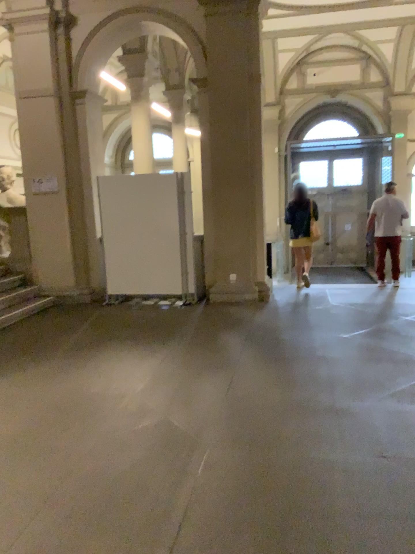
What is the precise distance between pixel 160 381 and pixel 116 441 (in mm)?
1008

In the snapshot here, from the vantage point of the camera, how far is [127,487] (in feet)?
8.11

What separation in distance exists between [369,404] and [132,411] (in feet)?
5.63

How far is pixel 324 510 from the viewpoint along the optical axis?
2.22 meters

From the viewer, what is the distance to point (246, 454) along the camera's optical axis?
8.97 feet

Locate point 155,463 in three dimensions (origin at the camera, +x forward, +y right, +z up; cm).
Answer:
(269, -31, -109)

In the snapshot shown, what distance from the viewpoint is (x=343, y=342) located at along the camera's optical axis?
4.72m

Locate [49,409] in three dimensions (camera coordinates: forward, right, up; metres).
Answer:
(3.46, -1.19, -1.00)

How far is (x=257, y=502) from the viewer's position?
2.30 m

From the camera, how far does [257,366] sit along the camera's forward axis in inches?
165

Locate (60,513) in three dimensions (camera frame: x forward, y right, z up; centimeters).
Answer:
(228, -73, -117)

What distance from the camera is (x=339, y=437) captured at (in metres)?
2.88

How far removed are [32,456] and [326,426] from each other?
1858 millimetres

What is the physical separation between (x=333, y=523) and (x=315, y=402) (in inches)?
50.6

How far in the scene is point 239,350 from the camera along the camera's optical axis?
465 centimetres

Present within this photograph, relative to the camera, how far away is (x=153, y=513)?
226 centimetres
